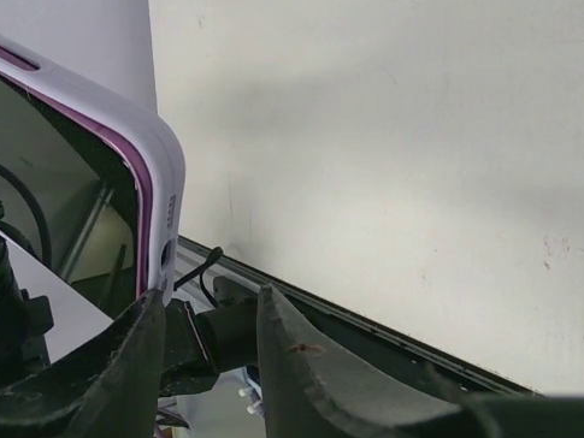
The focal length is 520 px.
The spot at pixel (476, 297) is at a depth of 31.3cm.
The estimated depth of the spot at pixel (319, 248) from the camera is 43.3cm.
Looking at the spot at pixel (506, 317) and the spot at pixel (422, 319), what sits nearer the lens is the spot at pixel (506, 317).
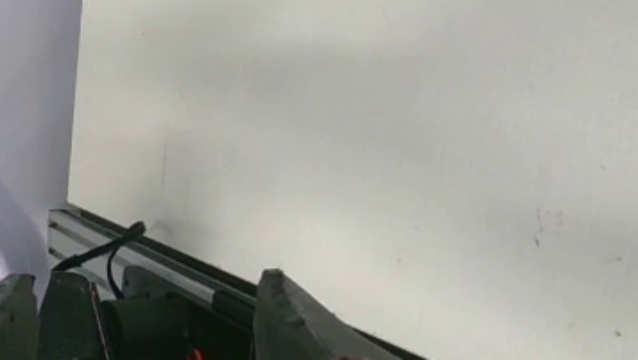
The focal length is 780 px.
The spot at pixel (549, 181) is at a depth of 34.9cm.
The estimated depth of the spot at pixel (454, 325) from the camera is 38.4cm.
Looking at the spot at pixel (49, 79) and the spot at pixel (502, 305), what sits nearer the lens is the spot at pixel (502, 305).
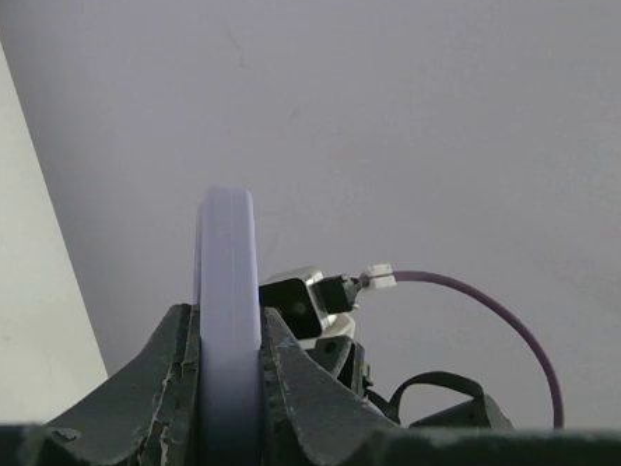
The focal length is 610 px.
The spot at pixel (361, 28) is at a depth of 75.7cm.
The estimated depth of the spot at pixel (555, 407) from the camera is 73.5cm.
